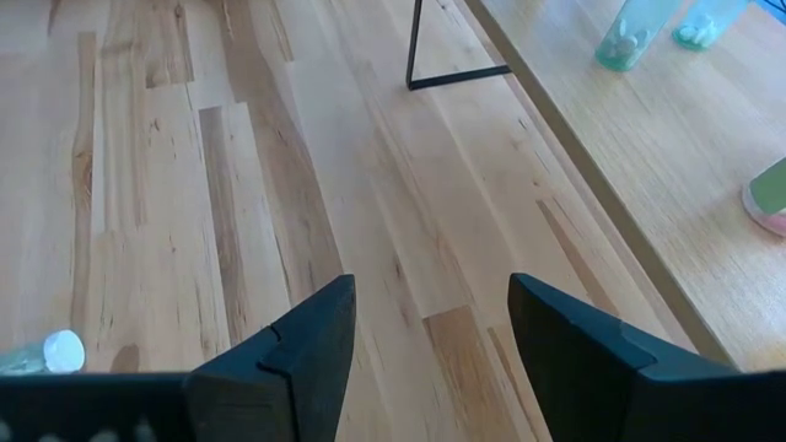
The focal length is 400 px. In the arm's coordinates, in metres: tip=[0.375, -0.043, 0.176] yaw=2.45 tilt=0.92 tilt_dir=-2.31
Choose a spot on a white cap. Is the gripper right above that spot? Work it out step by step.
White cap: pixel (64, 349)
Spot straight below the gripper: (397, 396)
Error right in the image ~ -0.207 m
Error up in the image ~ 0.018 m
Image right, in the arm's axes = (cos(yaw), sin(yaw)) = (cos(2.45), sin(2.45)) = (-0.770, 0.638)
Image up, in the arm's axes = (-sin(yaw), cos(yaw)) = (-0.638, -0.770)
Move = error right * image right + error up * image up = -0.207 * (-0.770, 0.638) + 0.018 * (-0.638, -0.770) = (0.148, -0.146) m
New position = tip + move = (0.375, -0.043) + (0.148, -0.146) = (0.523, -0.189) m
Length of the move = sqrt(0.148**2 + (-0.146)**2) = 0.208 m
Lined up (within 0.02 m)? 0.208 >= 0.02, so no
